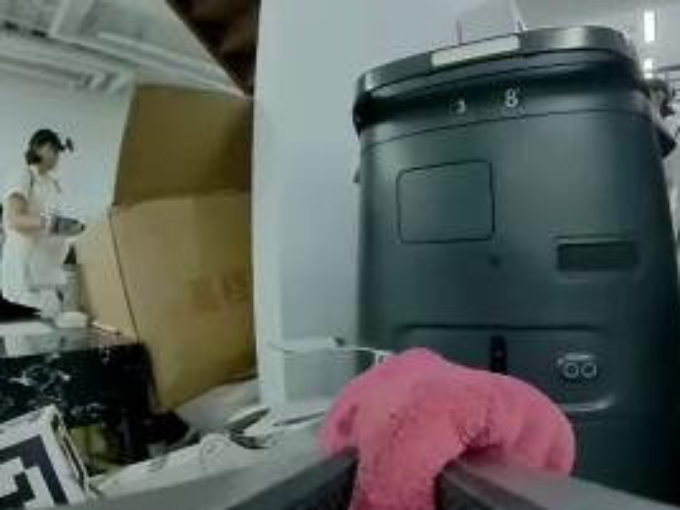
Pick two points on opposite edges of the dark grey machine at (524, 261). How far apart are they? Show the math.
Real size ≈ 50.5 cm
Edges: (358, 264), (675, 260)
Size in pixels = sqrt((675 - 358)^2 + (264 - 260)^2) = 317 px
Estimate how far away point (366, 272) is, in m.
0.666
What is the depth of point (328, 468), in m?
0.095
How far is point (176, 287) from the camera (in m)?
0.796
